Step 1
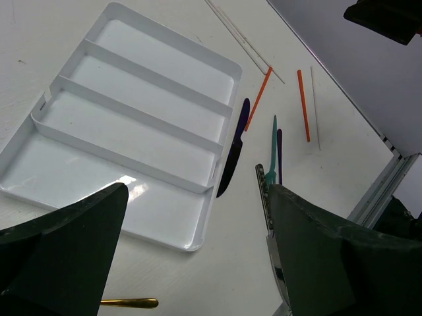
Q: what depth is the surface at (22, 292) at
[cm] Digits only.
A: 6.8
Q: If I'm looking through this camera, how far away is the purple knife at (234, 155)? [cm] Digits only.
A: 45.9
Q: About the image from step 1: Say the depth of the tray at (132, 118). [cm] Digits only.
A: 40.9
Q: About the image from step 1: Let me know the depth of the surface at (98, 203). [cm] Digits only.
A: 11.2
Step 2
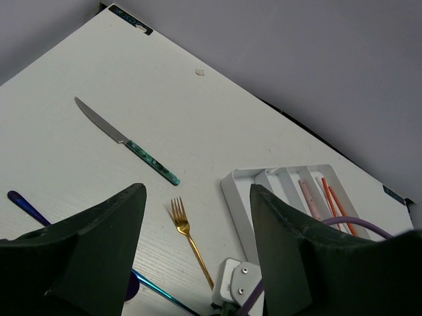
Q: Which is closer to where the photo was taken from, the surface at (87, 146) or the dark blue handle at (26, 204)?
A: dark blue handle at (26, 204)
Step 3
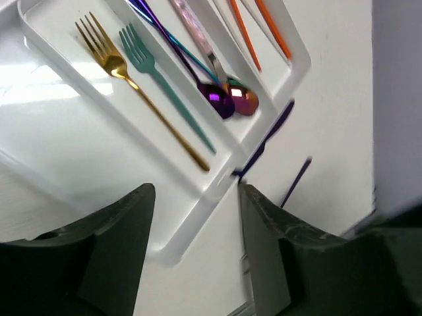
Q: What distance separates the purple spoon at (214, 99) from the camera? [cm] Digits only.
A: 31.0
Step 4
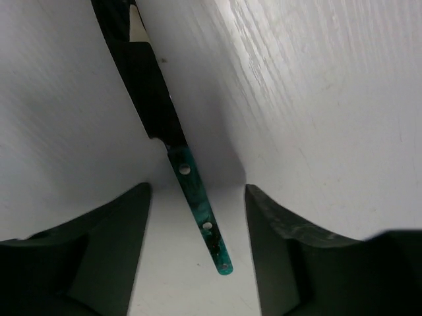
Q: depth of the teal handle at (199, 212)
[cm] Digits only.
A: 16.0
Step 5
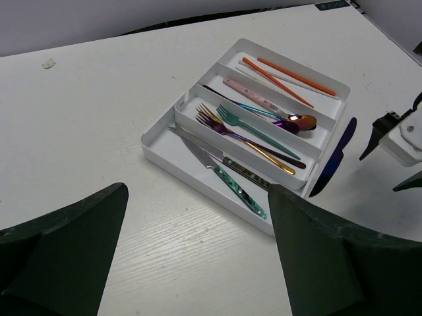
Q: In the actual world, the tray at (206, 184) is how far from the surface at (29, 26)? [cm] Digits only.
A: 50.7
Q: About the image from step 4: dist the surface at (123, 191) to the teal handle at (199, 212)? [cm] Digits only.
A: 4.7
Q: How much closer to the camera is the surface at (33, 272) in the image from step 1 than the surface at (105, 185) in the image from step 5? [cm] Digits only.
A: 35.0
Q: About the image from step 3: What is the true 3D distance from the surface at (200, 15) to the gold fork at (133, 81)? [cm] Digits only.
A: 11.7
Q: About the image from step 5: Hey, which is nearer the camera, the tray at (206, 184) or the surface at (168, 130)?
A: tray at (206, 184)
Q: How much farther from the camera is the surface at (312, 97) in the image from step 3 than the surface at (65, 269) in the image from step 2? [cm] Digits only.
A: 38.6
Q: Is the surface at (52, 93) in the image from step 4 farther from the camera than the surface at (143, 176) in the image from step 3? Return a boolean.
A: false
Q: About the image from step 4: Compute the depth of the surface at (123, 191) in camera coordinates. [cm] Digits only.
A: 15.3
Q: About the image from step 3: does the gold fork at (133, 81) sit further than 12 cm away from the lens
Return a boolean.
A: true
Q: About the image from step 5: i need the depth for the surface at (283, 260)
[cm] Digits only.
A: 12.2
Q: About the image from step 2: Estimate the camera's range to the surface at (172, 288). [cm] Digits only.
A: 37.3
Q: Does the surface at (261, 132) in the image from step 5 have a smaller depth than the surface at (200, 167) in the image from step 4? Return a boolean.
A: false
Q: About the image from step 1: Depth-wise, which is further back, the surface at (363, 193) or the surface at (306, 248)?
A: surface at (363, 193)
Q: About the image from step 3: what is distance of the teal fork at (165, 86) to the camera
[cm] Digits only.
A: 29.1
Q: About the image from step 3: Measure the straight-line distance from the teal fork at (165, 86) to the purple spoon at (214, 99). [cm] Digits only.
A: 6.0
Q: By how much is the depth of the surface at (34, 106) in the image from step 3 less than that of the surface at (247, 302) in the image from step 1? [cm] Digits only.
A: 14.5
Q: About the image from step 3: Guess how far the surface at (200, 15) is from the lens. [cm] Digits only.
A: 30.5
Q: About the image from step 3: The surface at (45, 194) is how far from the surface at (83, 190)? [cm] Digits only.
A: 3.4
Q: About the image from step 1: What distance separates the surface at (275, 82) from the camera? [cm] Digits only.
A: 56.9
